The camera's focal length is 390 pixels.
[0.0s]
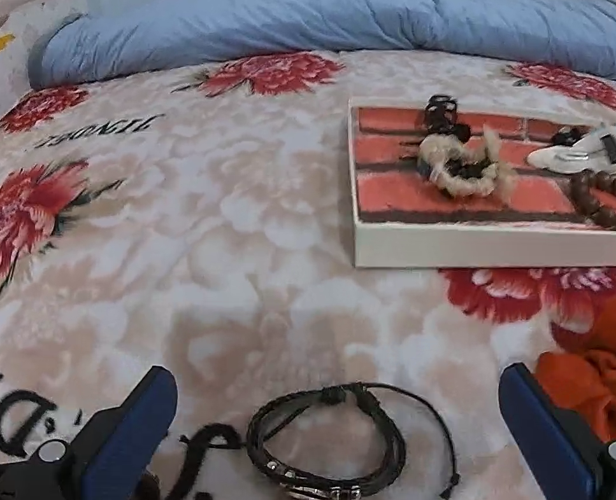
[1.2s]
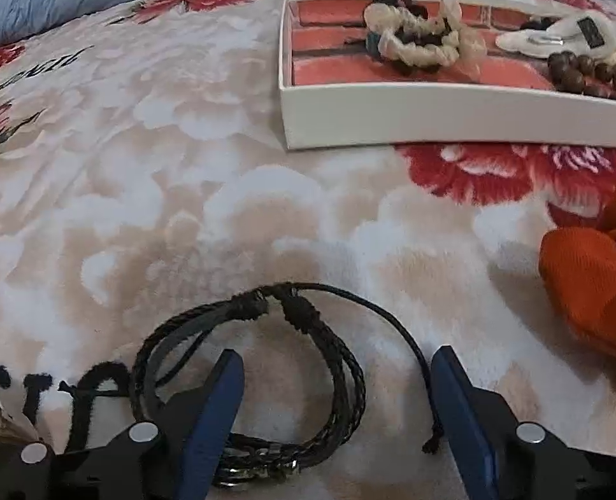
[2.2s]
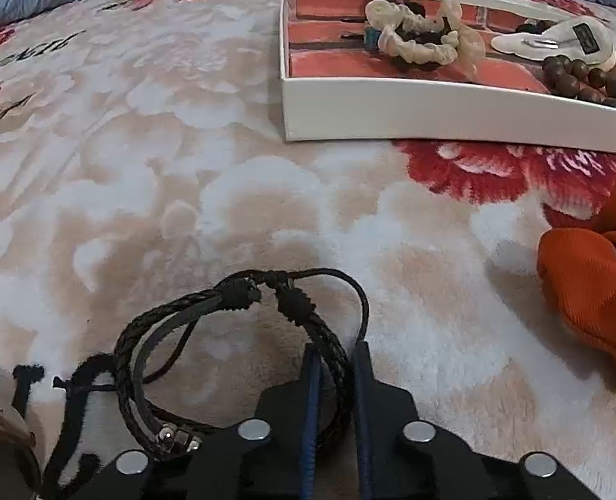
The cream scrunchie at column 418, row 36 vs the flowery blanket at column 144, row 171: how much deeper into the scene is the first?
4.5 cm
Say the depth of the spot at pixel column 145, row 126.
21.1 cm
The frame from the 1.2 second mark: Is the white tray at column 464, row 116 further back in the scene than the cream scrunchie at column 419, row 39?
no
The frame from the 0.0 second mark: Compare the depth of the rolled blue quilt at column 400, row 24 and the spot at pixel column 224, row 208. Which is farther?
the rolled blue quilt at column 400, row 24
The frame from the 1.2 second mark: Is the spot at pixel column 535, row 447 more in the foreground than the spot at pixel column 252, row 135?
yes
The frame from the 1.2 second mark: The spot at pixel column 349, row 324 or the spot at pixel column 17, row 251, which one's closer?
the spot at pixel column 349, row 324
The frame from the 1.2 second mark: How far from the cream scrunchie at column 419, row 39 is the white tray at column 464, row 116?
8.9 cm
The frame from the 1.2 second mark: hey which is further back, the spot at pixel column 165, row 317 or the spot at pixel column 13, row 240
the spot at pixel column 13, row 240
